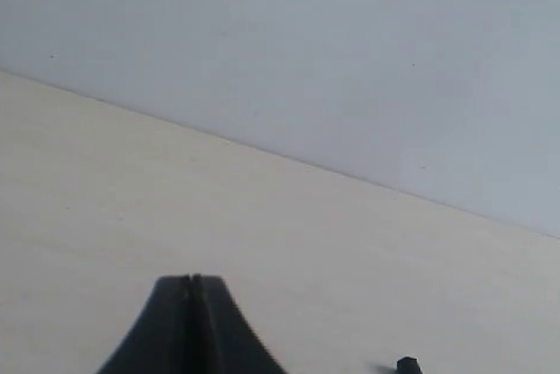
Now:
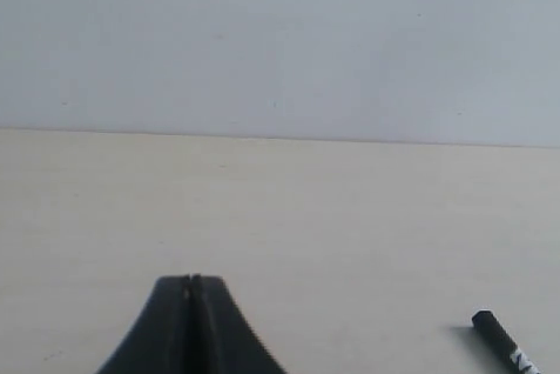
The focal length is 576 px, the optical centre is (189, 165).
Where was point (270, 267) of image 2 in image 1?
[220, 271]
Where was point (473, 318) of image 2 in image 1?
[398, 362]
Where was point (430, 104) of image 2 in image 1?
[398, 151]
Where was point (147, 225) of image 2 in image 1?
[108, 201]
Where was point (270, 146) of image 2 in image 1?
[241, 153]
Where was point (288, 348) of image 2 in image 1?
hidden
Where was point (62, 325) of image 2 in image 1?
[6, 280]
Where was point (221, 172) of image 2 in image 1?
[189, 167]
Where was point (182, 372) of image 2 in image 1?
on the gripper
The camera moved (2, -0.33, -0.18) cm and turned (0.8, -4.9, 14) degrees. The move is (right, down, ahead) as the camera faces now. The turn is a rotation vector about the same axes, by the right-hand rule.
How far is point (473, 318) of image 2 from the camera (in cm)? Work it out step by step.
Same point in image 1: (398, 362)
Lens distortion: small
With the camera's turn undone = (398, 362) rotated by (-0.8, 4.9, -14) degrees = (501, 314)
Parallax in x = 501 - 473 = 28 px
Pixels from centre = 501 - 189 = 312 px
Depth = (focal length · move right - pixels from centre · move ahead) / parallax = (576 · 2 - 312 · (-0.18)) / 28 = (1152 - (-56.16)) / 28 = 1208.16 / 28 = 43.1 cm
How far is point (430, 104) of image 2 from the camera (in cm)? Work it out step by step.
Same point in image 1: (398, 151)
Lens distortion: small
With the camera's turn undone = (398, 151) rotated by (-0.8, 4.9, -14) degrees = (446, 101)
Parallax in x = 446 - 430 = 16 px
Pixels from centre = 446 - 189 = 257 px
Depth = (focal length · move right - pixels from centre · move ahead) / parallax = (576 · 2 - 257 · (-0.18)) / 16 = (1152 - (-46.26)) / 16 = 1198.26 / 16 = 74.9 cm
